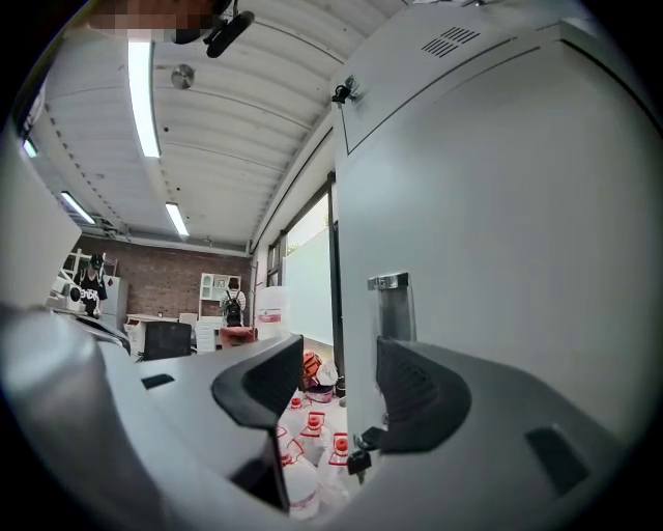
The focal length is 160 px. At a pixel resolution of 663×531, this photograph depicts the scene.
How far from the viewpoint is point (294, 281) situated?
2.342 metres

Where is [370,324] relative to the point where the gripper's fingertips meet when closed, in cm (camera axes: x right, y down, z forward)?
(3.8, 0.3, 2.6)

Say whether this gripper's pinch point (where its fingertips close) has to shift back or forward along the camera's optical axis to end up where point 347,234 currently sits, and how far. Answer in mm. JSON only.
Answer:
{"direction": "forward", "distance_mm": 70}

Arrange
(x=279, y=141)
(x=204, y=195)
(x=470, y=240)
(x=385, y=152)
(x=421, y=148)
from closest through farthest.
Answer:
(x=470, y=240) < (x=421, y=148) < (x=385, y=152) < (x=279, y=141) < (x=204, y=195)

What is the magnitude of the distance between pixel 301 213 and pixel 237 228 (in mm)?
2013

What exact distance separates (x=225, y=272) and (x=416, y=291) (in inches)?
180.27

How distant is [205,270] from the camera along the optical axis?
131.53 inches

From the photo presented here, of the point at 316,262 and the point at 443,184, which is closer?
the point at 443,184

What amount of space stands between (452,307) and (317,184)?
6.731 ft

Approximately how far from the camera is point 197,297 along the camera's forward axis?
10.246 ft

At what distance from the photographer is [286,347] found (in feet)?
0.252

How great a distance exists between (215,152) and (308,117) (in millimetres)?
1209

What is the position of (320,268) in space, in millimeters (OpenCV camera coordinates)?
(-165, 70, 1750)

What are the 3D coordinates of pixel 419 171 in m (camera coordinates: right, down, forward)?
(0.067, -0.073, 0.108)

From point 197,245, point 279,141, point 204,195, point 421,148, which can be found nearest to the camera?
point 421,148

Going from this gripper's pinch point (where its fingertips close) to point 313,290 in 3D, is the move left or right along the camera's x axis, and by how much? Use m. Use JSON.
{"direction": "left", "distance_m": 0.254}

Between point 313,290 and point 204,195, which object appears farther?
point 204,195

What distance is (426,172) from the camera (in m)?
0.102

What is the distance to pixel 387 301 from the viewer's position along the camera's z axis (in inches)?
4.78

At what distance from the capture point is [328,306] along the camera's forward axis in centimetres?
154.8

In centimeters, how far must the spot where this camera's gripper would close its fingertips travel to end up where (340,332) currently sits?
124.5

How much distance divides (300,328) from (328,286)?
892 millimetres

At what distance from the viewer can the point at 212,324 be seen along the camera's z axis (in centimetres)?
291.6

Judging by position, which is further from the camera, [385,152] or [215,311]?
[215,311]

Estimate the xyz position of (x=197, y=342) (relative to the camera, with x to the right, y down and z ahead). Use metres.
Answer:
(-3.028, 1.777, 2.552)

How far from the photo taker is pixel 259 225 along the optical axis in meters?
3.170

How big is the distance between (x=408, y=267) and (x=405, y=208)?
4.7 centimetres
